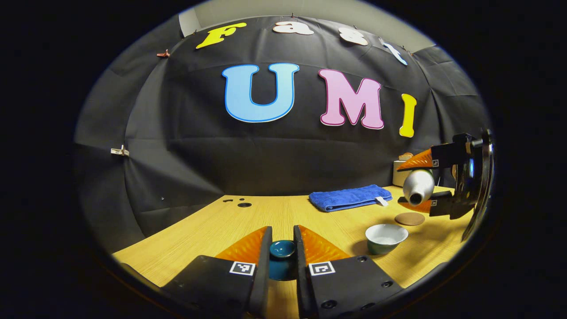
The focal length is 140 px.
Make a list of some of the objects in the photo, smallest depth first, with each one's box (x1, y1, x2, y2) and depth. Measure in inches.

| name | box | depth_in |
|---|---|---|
| blue towel | [309, 185, 392, 212] | 19.2 |
| blue letter U | [222, 63, 299, 122] | 20.9 |
| pink letter M | [318, 69, 384, 129] | 21.4 |

